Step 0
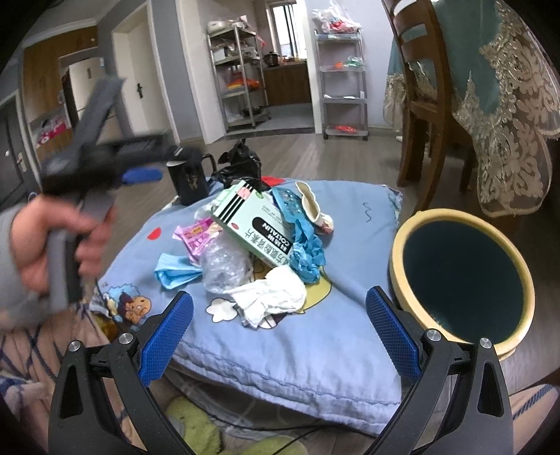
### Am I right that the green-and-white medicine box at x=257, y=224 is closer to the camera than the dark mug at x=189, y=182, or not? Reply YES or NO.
YES

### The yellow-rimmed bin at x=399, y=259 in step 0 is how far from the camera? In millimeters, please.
~241 mm

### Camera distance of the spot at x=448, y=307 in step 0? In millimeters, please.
~348 mm

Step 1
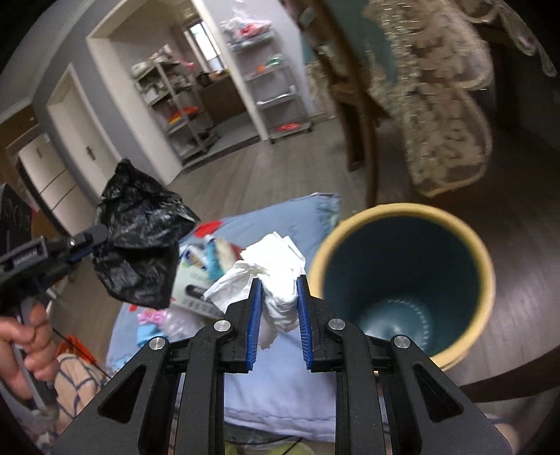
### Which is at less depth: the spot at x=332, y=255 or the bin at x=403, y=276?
the spot at x=332, y=255

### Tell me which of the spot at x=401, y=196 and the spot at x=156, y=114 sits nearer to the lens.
the spot at x=401, y=196

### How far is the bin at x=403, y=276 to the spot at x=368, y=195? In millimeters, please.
~361 mm

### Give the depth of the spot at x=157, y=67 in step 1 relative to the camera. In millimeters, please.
~1484 mm

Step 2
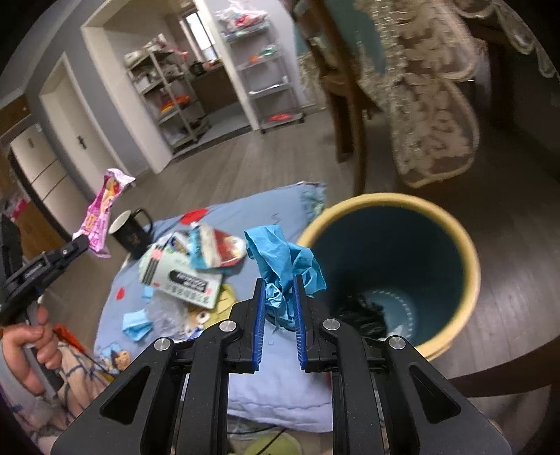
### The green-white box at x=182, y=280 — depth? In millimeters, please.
~309 mm

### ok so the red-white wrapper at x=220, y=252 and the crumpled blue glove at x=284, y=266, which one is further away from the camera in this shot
the red-white wrapper

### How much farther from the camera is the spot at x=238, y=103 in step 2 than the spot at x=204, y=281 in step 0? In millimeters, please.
2730 mm

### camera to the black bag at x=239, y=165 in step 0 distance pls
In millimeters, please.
~310 mm

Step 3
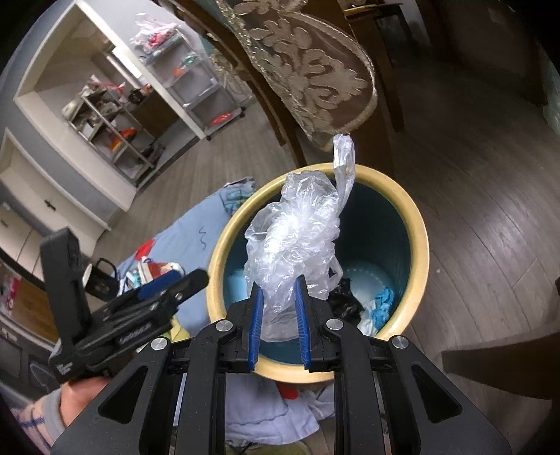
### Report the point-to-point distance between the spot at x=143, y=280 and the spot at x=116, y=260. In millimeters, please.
~1496 mm

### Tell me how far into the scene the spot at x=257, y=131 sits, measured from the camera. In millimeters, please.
~1119 mm

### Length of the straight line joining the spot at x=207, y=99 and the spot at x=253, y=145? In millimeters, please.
~760 mm

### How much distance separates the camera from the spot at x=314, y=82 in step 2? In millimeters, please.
~776 mm

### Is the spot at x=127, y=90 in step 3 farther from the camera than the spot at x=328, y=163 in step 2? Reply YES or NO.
YES

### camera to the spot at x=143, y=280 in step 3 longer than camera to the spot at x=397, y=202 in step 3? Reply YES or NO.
YES

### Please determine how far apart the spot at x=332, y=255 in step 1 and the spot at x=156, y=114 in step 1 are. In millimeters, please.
~2611 mm

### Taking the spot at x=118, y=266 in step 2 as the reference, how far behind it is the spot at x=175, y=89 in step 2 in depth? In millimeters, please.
~1270 mm

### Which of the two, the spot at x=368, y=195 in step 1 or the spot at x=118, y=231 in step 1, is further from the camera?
the spot at x=368, y=195 in step 1

